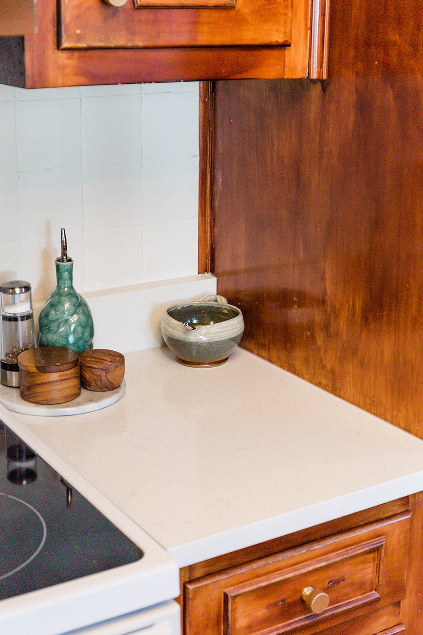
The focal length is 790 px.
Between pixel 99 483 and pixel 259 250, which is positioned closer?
pixel 99 483

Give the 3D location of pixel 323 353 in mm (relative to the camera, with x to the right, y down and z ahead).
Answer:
(200, 65, 1423)

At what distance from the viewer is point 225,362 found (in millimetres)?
1570

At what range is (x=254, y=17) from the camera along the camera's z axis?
121 cm

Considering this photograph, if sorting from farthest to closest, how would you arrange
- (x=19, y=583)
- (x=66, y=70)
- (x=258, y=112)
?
(x=258, y=112), (x=66, y=70), (x=19, y=583)

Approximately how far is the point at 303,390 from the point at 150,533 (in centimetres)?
52

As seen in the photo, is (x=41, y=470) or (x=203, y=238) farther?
(x=203, y=238)

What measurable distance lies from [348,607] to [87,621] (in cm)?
44

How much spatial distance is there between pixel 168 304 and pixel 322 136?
1.62 ft

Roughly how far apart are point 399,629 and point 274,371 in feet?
1.67

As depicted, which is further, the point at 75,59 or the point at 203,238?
the point at 203,238

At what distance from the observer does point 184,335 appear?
1.50m

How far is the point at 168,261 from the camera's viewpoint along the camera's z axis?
1658mm

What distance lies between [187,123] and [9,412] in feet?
2.22

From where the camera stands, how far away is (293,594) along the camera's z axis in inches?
43.9

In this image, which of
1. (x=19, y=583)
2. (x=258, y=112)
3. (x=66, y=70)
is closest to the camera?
(x=19, y=583)

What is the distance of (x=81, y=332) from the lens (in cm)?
144

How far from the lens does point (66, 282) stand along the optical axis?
4.65 feet

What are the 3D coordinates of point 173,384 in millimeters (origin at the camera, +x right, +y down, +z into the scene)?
(-71, 124, 1467)

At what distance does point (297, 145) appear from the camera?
1397 mm

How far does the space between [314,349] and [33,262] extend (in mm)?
550

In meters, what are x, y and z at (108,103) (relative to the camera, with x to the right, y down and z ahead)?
(-0.19, -0.40, 1.50)

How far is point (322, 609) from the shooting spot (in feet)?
3.68
